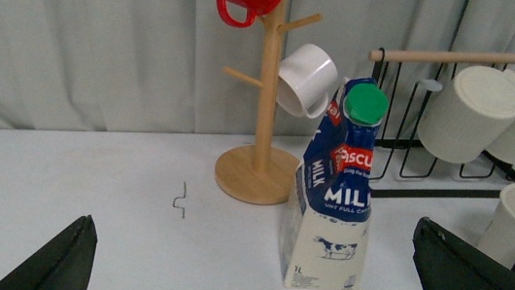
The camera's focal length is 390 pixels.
How far forward along the gripper's axis does the small white mug @ <499, 243> sit relative to the gripper's fingertips?
A. 12 cm B. 20 cm
-> B
If the end effector should aim straight at the small white mug @ <499, 243>, what in-plane move is needed?
A. left by 27 cm, down by 21 cm B. left by 27 cm, up by 21 cm C. right by 27 cm, up by 21 cm D. right by 27 cm, down by 21 cm
-> D
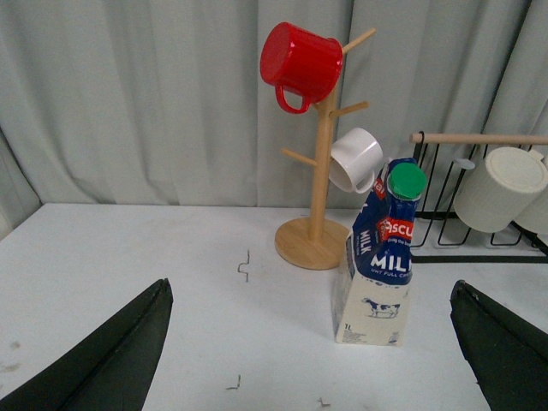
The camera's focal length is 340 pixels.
How far forward along the gripper's axis does the cup @ <356, 153> sit relative to the gripper's fingertips?
A. 37 cm B. 17 cm
-> A
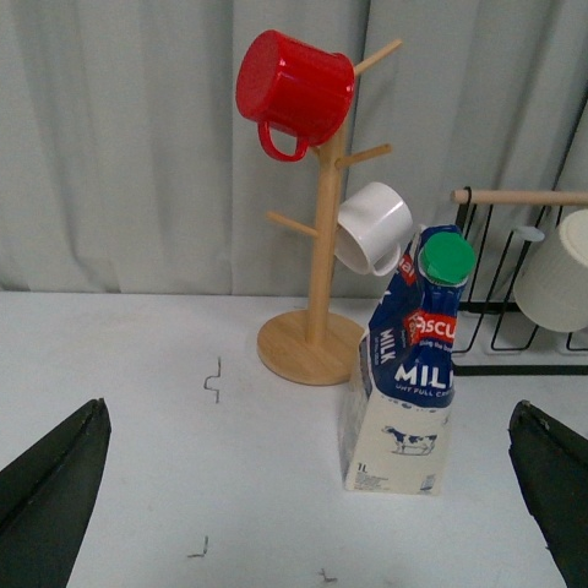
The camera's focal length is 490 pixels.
How far forward along the gripper's axis does the cup @ <374, 219> sit relative to the gripper's fingertips?
A. 123 cm B. 55 cm C. 82 cm D. 36 cm
-> D
